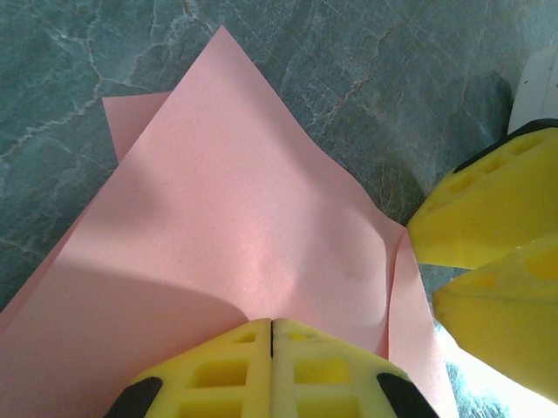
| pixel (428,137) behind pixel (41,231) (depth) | 8.1 cm |
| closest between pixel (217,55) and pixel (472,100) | pixel (217,55) |
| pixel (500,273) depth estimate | 8.2 cm |
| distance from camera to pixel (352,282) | 11.3 cm |
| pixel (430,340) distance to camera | 13.1 cm |
